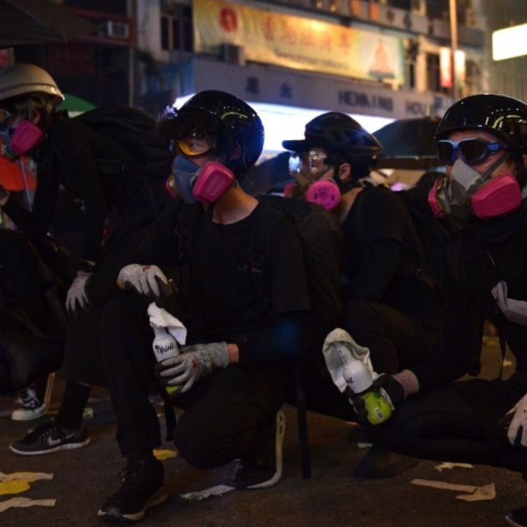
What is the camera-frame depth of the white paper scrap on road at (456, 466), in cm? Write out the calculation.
Edges: (434, 468), (473, 465)
Physical size across the view ≈ 18.3 cm
Size in the image = sqrt((473 - 434)^2 + (468 - 465)^2) = 39 px
Focal length ≈ 870 px
Depth = focal length * physical size / size in the image = 870 * 18.3 / 39 = 408.2 cm
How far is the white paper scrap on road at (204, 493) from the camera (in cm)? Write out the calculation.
Edges: (182, 499), (233, 486)
Physical size across the view ≈ 22.3 cm
Size in the image = sqrt((233 - 182)^2 + (499 - 486)^2) = 53 px
Depth = focal length * physical size / size in the image = 870 * 22.3 / 53 = 366.1 cm
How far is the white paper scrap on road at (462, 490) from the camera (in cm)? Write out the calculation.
Edges: (411, 483), (495, 489)
Physical size across the view ≈ 35.7 cm
Size in the image = sqrt((495 - 411)^2 + (489 - 483)^2) = 84 px
Depth = focal length * physical size / size in the image = 870 * 35.7 / 84 = 369.8 cm
